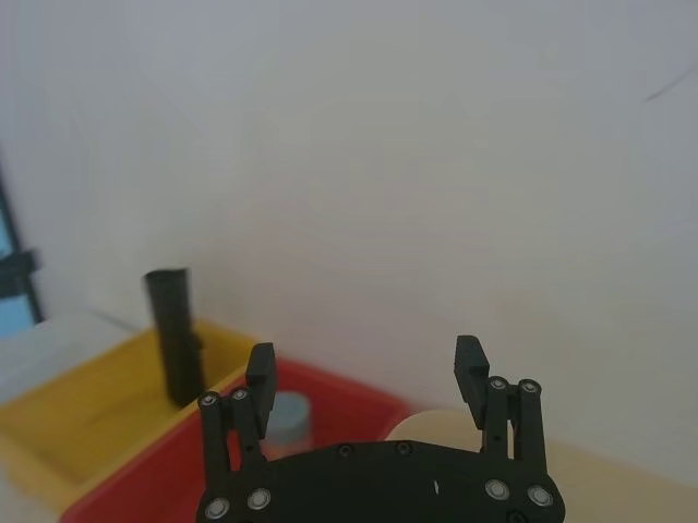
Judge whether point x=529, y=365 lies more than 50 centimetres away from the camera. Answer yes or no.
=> No.
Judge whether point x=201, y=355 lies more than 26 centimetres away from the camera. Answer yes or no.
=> Yes.
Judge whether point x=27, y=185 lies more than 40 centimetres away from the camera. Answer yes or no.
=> Yes.
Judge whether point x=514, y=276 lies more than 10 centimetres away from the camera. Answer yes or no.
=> Yes.
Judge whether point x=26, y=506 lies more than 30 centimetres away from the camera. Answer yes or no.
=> Yes.
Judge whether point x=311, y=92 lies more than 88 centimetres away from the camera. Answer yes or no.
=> No.
